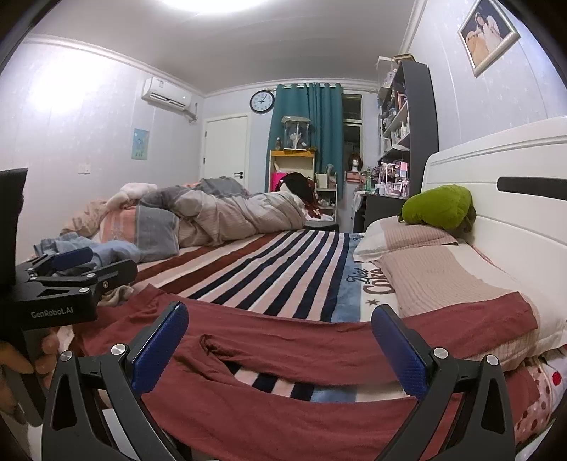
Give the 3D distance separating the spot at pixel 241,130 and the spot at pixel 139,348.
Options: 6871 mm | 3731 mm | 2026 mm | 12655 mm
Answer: 3731 mm
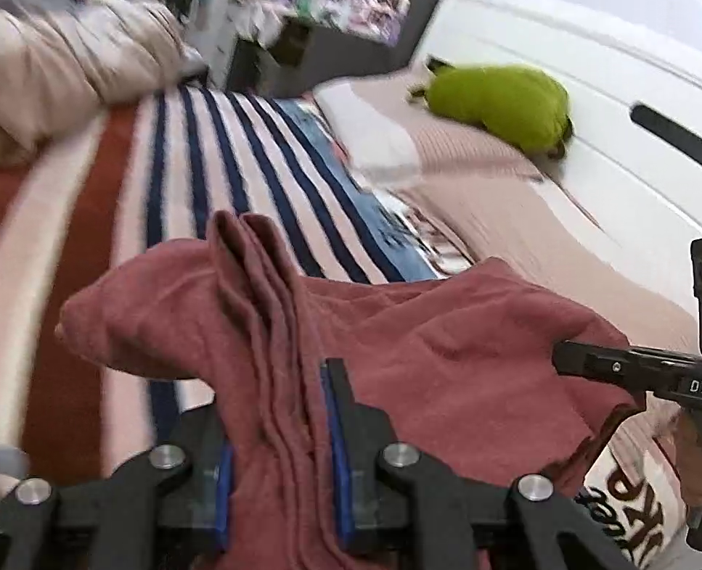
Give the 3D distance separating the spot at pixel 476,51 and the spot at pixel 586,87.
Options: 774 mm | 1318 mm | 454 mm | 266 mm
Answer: 454 mm
